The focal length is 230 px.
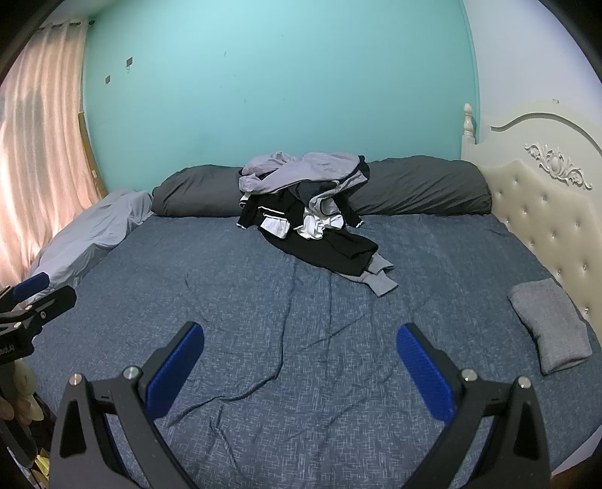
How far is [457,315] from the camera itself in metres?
0.494

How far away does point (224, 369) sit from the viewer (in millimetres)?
456

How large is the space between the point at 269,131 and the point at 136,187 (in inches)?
44.92

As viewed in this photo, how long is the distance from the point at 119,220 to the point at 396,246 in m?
1.480

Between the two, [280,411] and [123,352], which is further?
[123,352]

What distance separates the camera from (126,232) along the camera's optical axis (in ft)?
3.472

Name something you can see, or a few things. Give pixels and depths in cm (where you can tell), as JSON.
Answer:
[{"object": "wrinkled blue sheet", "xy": [286, 339], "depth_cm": 51.8}, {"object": "crumpled pale grey cover", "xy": [90, 229]}, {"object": "folded grey garment", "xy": [549, 327]}, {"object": "cream tufted headboard", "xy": [546, 210]}]

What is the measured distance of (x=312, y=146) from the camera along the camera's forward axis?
1171 millimetres

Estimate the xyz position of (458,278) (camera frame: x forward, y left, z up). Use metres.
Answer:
(0.607, -0.494, -0.057)

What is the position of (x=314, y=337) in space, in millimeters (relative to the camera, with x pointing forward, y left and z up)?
(516, -33, -178)

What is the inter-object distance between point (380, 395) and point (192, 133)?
1.564 metres

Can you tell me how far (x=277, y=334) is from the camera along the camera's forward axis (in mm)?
529

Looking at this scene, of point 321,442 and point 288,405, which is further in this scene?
point 288,405

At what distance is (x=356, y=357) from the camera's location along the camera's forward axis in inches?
18.20

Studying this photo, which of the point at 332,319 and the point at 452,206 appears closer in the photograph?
the point at 332,319

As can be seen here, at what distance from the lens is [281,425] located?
0.349m

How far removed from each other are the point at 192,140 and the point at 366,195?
1103 millimetres

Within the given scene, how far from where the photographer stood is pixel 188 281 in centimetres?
71.2
